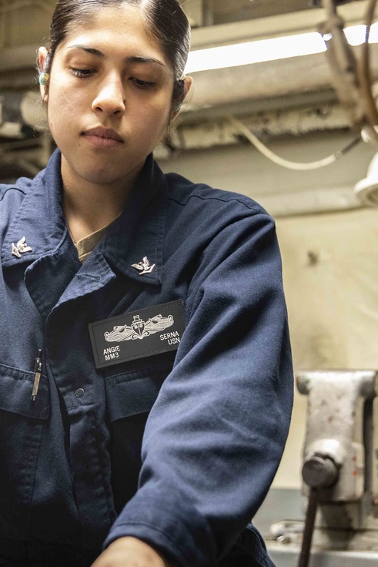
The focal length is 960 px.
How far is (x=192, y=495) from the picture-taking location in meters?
0.95

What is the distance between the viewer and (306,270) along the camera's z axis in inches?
141

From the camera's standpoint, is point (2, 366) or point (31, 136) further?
point (31, 136)

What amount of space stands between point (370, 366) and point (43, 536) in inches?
92.6

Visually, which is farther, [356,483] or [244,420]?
[356,483]

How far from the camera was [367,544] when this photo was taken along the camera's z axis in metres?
2.37

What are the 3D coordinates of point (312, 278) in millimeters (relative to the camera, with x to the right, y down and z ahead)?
(456, -18, 3571)

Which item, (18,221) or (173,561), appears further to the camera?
(18,221)

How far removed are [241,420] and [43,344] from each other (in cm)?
34

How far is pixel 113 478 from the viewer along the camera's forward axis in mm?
1229

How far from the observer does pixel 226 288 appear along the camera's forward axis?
116 cm

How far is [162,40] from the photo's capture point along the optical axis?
54.2 inches

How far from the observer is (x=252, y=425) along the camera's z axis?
41.7 inches

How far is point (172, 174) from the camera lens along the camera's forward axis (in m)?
1.45

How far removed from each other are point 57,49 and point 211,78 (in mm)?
1769

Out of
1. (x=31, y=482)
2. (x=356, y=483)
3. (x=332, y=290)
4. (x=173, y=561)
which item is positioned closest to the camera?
(x=173, y=561)

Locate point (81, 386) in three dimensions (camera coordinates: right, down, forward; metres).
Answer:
(-0.14, 0.13, 1.24)

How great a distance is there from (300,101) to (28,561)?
2.63 meters

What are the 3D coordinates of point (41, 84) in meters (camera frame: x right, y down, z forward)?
(-0.24, -0.32, 1.52)

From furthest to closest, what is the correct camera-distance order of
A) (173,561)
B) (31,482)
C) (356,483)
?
1. (356,483)
2. (31,482)
3. (173,561)

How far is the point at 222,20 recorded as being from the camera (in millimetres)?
3647

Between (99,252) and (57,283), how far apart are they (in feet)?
0.24

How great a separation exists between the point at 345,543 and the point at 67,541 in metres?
1.34
